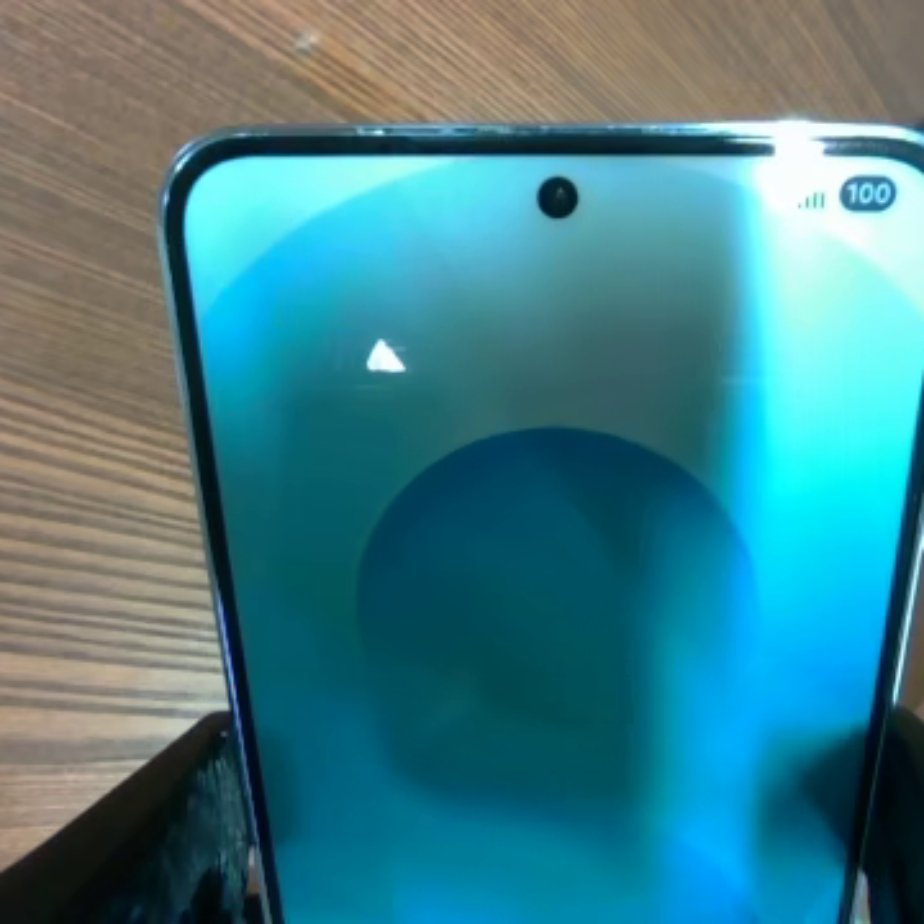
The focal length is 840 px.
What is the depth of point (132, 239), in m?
0.253
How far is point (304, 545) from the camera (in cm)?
7.8
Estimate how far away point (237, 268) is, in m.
0.069
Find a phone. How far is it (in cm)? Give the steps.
Pixel: (565, 345)
Opposite edges: (204, 523), (920, 523)
Apparent span = 920 - 204 = 716 px
Physical span ~ 6.7 cm
Distance from the camera = focal length * physical span / apparent span = 840 * 6.7 / 716 = 7.9 cm
